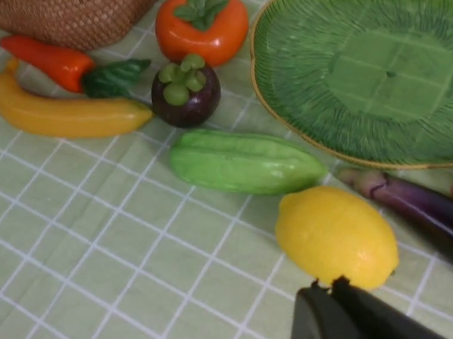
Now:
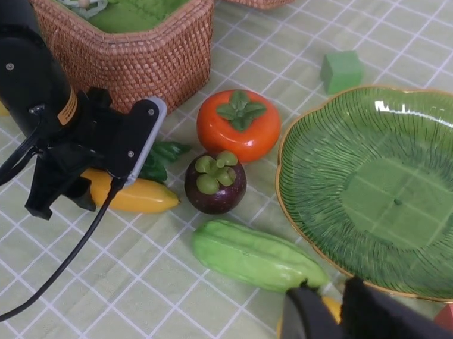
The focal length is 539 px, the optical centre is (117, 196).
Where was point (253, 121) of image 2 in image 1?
[216, 16]
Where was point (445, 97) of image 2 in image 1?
out of view
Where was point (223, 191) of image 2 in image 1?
[195, 98]
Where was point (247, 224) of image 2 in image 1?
[228, 131]
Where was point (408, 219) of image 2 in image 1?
[405, 90]
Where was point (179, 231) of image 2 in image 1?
[155, 153]
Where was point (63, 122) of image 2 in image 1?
moved
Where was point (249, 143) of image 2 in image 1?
[216, 42]
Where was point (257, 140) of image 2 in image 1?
[224, 37]
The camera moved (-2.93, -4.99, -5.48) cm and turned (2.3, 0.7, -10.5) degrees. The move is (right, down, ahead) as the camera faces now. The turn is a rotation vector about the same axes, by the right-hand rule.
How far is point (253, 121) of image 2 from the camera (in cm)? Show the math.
Match in image 1: (216, 16)
Lens distortion: small
Corrected for the turn = (216, 16) rotated by (-2.3, -0.7, 10.5) degrees = (237, 60)
Shift in y = 60 − 121 = -61 px
Pixels from centre = 60 − 196 = -136 px
Depth = (focal length × move down − pixels from centre × move ahead) / shift = (539 × (-4.99) − (-136) × (-5.48)) / (-61) = (-2689.61 − 745.28) / (-61) = -3434.89 / (-61) = 56.3 cm
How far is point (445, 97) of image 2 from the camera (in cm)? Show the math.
Match in image 1: out of view, so can't triangulate
Depth ≈ 55.2 cm
